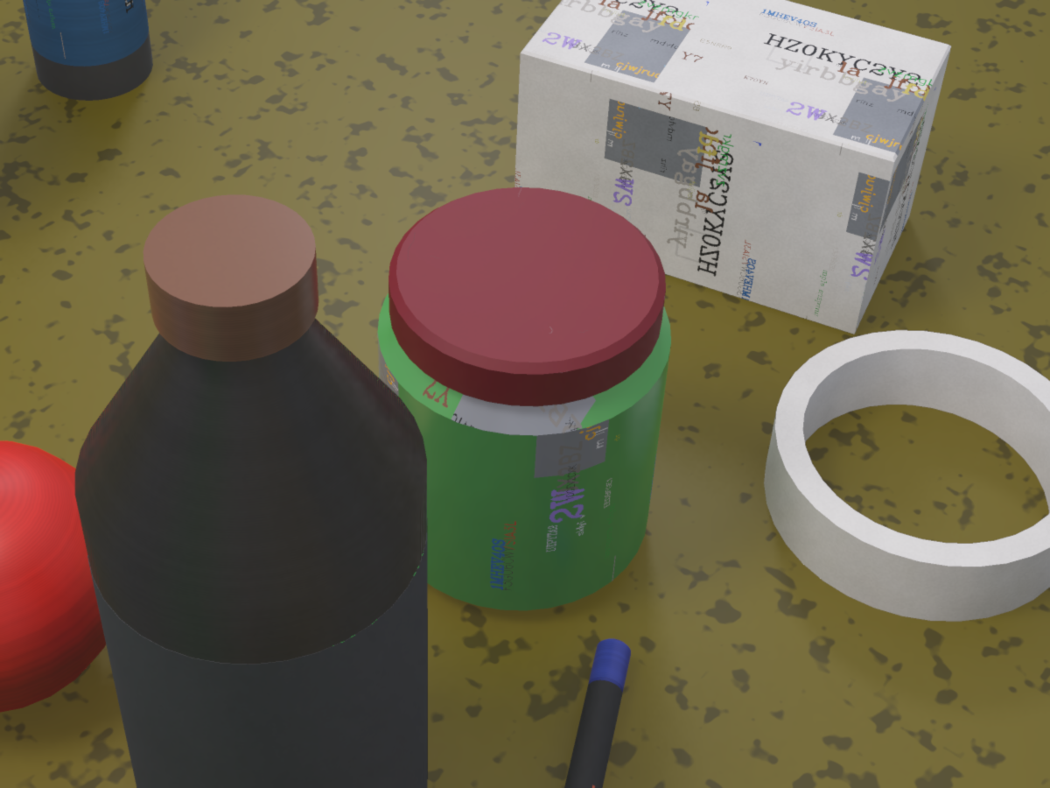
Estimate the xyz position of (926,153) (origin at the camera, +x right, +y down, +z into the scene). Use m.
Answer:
(0.144, -0.086, 0.648)

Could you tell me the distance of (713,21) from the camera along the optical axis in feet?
1.89

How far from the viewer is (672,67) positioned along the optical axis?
1.826 ft

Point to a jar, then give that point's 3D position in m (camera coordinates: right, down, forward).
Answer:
(529, 390), at (0.001, -0.001, 0.433)

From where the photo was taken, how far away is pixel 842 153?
53.5 cm

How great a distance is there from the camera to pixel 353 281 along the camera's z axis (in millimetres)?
589

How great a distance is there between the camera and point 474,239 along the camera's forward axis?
0.46m

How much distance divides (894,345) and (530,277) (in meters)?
0.14

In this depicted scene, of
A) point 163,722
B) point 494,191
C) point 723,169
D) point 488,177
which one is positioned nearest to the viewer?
point 163,722

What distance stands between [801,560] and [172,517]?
9.19 inches

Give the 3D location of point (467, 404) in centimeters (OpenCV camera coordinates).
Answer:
(-1.4, 0.2, 44.1)

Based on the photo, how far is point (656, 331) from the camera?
45.0cm

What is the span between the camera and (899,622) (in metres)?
0.50

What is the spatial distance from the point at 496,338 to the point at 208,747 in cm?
12.3

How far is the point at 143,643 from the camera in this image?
35.1cm

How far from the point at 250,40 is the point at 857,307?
0.850 feet

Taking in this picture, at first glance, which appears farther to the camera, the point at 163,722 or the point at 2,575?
the point at 2,575

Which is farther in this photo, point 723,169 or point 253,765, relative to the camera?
point 723,169
